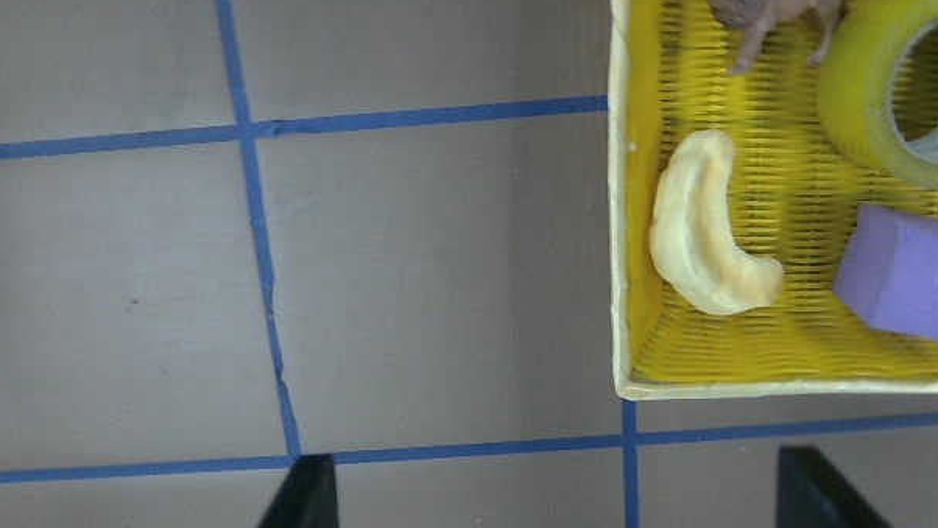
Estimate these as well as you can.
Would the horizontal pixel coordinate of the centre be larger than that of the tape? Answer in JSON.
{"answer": "no"}

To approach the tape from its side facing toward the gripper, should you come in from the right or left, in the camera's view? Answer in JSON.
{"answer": "left"}

